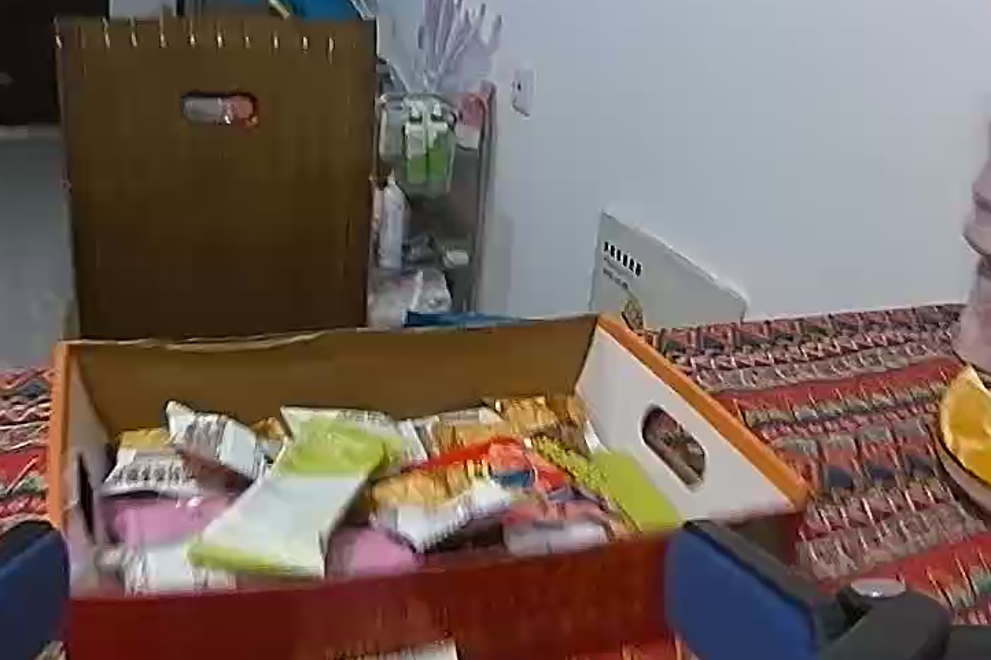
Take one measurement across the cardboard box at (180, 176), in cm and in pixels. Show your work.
True span ≈ 37.6 cm
Endpoints: (67, 179), (372, 173)
Apparent span = sqrt((372 - 67)^2 + (179 - 173)^2) = 305 px
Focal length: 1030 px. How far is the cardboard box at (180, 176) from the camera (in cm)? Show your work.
Distance from the camera = focal length * true span / apparent span = 1030 * 37.6 / 305 = 127.0 cm
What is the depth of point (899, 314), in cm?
84.8
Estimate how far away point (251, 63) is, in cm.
124.3
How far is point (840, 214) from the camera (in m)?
1.13
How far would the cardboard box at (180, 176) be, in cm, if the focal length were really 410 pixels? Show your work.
Distance from the camera = focal length * true span / apparent span = 410 * 37.6 / 305 = 50.5 cm
